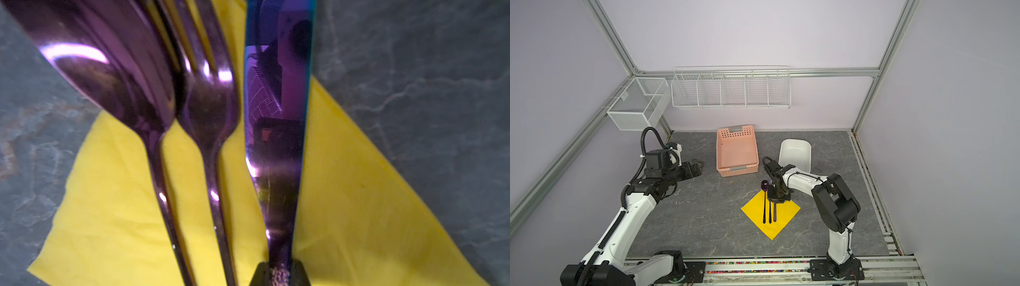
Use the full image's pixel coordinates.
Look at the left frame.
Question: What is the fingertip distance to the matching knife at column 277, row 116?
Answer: roughly 6.7 centimeters

